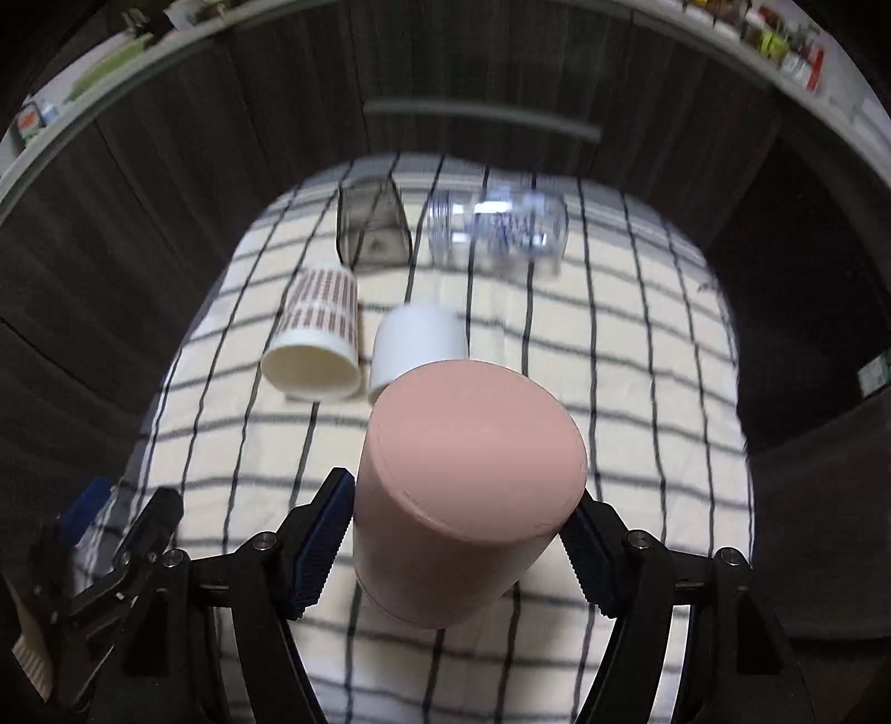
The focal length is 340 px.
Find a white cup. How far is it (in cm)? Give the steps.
Pixel: (419, 333)
Opposite edges: (370, 363), (459, 319)
Size in the image = √((459 − 370)² + (363 − 319)²) = 99 px
Real size ≈ 6.6 cm
Depth = focal length × real size ÷ size in the image = 340 × 6.6 ÷ 99 = 22.7 cm
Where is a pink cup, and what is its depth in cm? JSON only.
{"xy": [471, 476], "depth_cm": 7.6}
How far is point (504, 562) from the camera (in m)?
0.078
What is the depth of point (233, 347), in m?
0.278
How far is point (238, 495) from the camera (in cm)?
22.3
